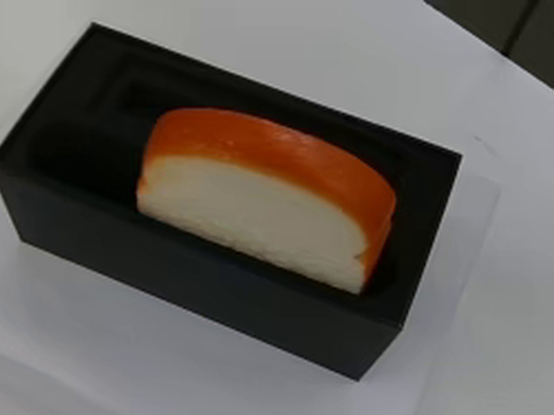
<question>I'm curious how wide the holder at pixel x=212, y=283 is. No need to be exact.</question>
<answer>114 millimetres</answer>
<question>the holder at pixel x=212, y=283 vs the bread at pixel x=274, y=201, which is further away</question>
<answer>The holder</answer>
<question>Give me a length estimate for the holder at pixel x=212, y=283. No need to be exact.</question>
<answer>189 millimetres</answer>
